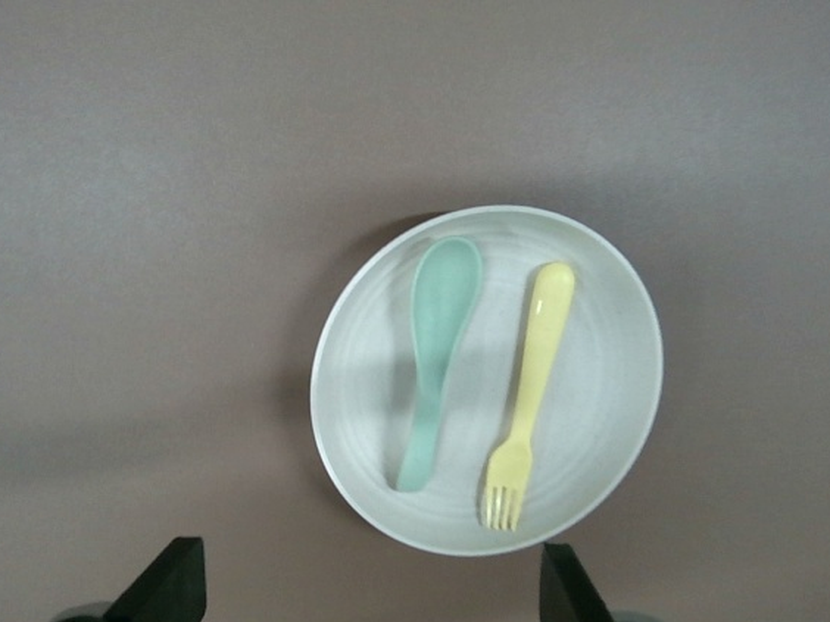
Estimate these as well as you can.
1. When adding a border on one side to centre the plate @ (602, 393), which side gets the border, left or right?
right
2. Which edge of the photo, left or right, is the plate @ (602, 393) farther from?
left
